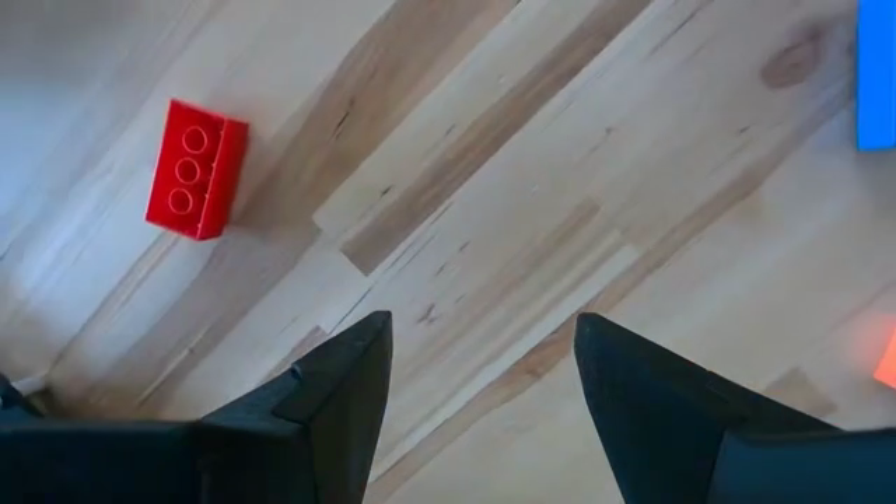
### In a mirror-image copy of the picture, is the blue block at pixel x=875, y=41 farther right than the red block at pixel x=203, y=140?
no

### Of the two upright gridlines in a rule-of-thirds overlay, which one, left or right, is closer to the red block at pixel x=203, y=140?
left

